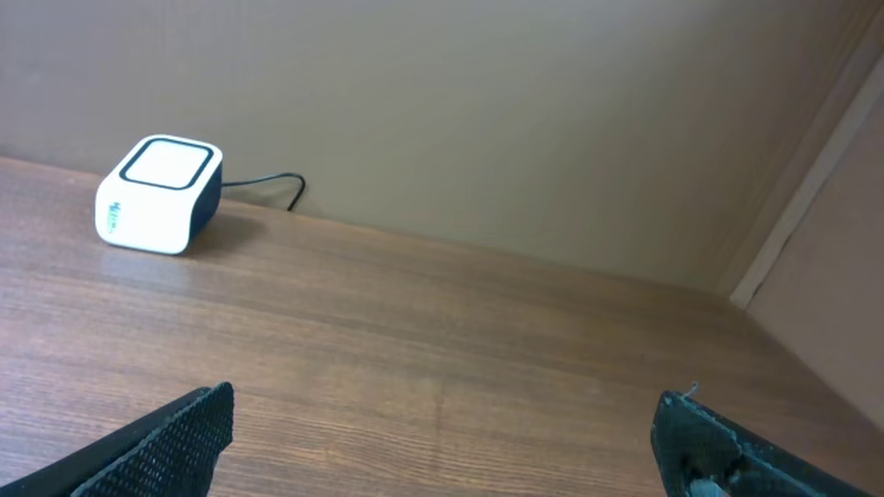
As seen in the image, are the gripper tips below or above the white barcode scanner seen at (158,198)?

In the image, the gripper tips are below the white barcode scanner seen at (158,198).

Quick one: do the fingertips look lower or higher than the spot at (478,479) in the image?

The fingertips are higher in the image.

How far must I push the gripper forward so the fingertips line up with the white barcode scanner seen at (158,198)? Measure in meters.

Around 0.346 m to go.

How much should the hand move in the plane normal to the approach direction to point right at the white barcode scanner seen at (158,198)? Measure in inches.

The gripper should go 11.0 in left and 2.6 in down.

